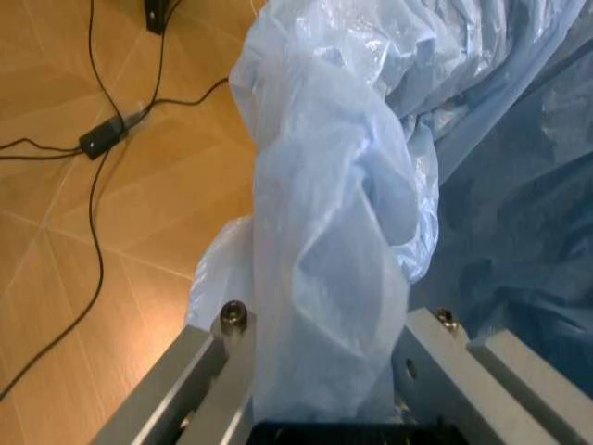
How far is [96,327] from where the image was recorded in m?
0.761

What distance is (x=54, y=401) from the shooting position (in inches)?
27.09

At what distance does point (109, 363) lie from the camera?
29.30 inches

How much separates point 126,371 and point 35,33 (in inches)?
34.70

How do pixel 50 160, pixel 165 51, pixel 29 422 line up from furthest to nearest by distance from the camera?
pixel 165 51
pixel 50 160
pixel 29 422

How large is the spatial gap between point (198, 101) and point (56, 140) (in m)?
0.435

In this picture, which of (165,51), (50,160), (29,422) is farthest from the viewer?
(165,51)

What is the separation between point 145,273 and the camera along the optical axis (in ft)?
2.750

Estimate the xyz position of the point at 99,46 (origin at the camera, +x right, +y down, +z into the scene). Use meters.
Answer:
(-0.676, -0.464, 1.026)

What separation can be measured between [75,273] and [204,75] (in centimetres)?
66.2

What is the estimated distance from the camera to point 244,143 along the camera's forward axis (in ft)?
3.539

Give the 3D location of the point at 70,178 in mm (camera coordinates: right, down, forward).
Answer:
(-646, -102, 855)

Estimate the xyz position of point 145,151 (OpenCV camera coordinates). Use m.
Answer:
(-0.478, -0.178, 0.955)

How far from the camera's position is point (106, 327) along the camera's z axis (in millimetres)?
767

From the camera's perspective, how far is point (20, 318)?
71.9 centimetres

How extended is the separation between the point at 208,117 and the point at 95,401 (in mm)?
721

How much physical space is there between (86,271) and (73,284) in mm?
36

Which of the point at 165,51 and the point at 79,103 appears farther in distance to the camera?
the point at 165,51

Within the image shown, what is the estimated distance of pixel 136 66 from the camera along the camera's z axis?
3.430ft

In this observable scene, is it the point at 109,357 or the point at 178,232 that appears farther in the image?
the point at 178,232

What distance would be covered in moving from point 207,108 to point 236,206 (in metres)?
0.308

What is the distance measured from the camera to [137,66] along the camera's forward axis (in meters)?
1.047

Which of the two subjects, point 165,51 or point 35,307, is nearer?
point 35,307
